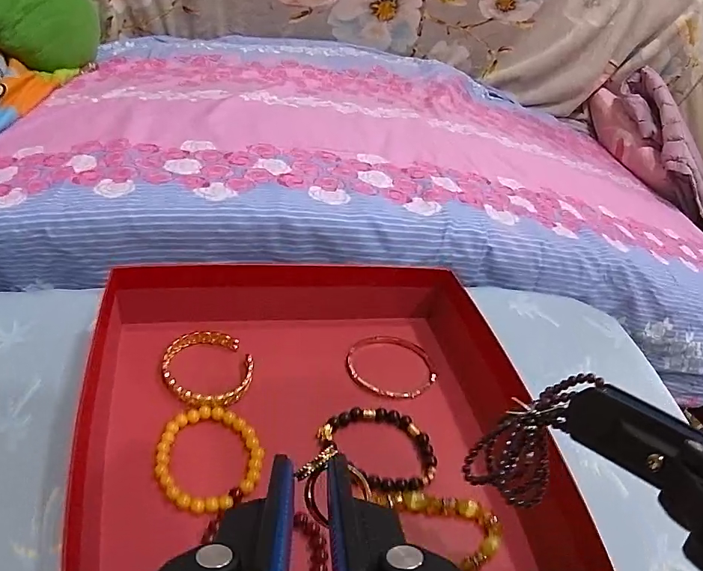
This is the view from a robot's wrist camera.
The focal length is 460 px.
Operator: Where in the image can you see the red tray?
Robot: (84, 431)
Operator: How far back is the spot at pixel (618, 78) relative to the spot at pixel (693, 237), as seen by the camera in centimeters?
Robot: 25.5 centimeters
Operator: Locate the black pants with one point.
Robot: The camera can't see the black pants from here.
